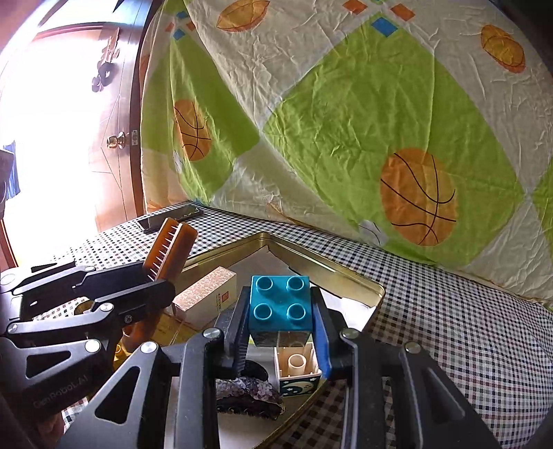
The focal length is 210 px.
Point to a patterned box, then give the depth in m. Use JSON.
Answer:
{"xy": [207, 296], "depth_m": 0.191}

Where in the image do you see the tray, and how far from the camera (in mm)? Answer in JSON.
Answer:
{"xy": [331, 269], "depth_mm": 258}

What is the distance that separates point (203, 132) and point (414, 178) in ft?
1.485

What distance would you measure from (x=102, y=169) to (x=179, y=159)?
58.8cm

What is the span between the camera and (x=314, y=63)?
27.3 centimetres

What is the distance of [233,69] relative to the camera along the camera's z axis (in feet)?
1.100

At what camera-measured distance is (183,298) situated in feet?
0.597

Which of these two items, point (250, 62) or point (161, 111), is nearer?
point (250, 62)

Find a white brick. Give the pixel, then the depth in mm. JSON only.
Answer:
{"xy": [296, 365], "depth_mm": 133}

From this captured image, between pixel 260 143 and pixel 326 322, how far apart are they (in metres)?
0.400

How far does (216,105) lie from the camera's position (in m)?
0.398

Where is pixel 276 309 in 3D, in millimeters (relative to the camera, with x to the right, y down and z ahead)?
(-1, 35, 99)

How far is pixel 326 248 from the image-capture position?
0.384 m

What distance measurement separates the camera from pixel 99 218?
910mm

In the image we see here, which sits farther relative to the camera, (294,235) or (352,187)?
(294,235)

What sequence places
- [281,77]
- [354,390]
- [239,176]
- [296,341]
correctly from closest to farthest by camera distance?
[354,390], [296,341], [281,77], [239,176]

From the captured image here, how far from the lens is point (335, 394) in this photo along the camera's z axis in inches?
5.81

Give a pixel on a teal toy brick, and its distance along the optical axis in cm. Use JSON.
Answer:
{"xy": [279, 304], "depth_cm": 10.0}

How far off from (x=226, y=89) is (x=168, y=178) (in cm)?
33.3

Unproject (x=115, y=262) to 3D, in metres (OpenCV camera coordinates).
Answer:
(-0.280, 0.043, 0.285)

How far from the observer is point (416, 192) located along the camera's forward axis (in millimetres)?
290
